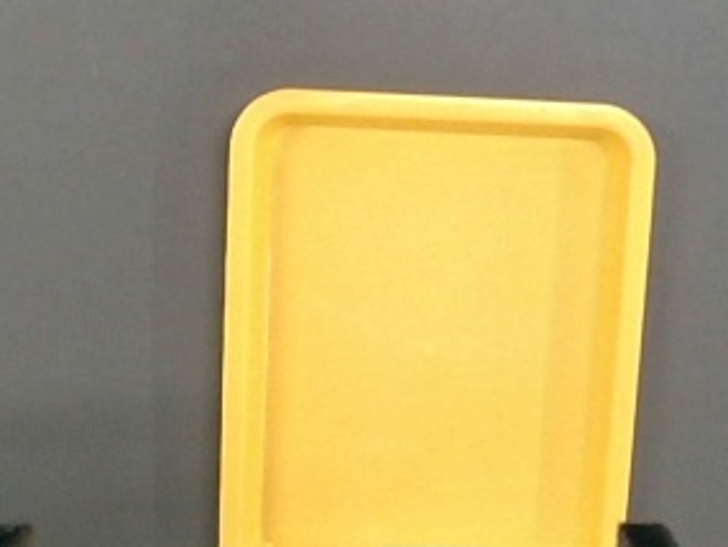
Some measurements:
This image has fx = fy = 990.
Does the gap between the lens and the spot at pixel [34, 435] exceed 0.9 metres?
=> Nope
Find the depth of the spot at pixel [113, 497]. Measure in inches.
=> 26.7 inches or so.
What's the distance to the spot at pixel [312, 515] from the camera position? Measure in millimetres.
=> Approximately 682 millimetres.
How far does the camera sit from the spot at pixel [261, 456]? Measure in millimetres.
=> It's roughly 669 millimetres from the lens.
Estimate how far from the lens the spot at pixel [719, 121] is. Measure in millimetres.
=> Its depth is about 641 millimetres.
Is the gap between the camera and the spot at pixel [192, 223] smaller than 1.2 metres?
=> Yep
